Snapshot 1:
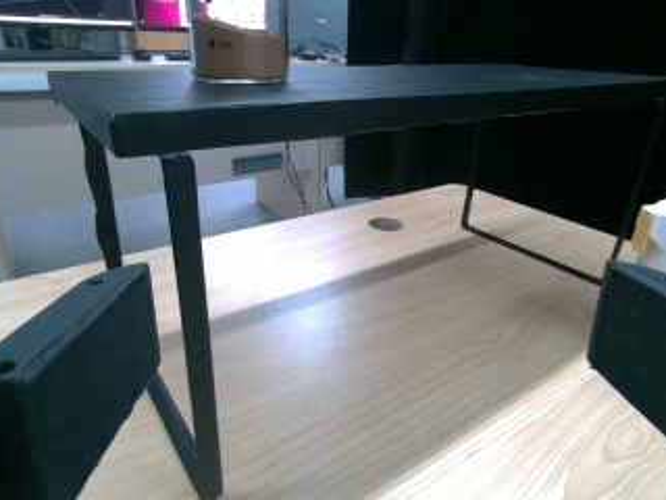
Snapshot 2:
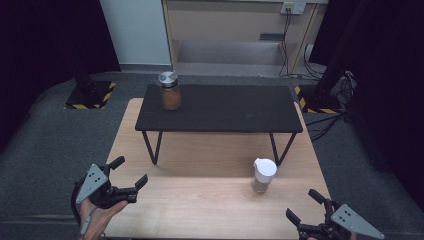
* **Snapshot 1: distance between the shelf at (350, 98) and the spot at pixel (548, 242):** 0.514 metres
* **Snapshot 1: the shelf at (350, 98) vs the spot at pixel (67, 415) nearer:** the spot at pixel (67, 415)
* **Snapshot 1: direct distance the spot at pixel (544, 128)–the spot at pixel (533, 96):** 1.211 metres
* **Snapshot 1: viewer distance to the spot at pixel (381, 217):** 0.696 metres
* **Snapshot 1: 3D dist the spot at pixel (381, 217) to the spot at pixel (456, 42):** 1.171 metres
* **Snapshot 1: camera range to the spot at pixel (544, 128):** 1.362 metres
